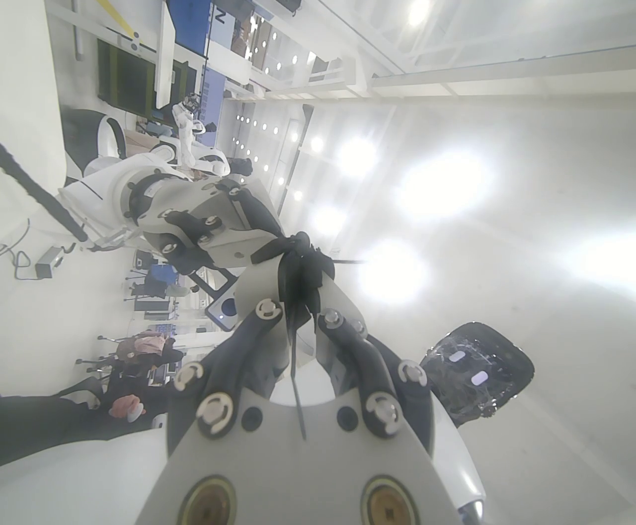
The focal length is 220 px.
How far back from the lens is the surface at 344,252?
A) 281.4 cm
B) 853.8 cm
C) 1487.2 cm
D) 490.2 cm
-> D) 490.2 cm
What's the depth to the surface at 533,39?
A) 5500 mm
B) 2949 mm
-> B) 2949 mm
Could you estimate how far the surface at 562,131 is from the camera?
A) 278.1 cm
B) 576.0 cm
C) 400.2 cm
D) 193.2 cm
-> A) 278.1 cm
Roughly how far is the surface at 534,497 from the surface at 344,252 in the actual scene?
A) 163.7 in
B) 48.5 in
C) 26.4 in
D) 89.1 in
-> A) 163.7 in
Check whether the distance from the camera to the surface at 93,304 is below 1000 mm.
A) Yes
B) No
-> B) No
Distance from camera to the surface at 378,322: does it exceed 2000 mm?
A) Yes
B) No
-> A) Yes
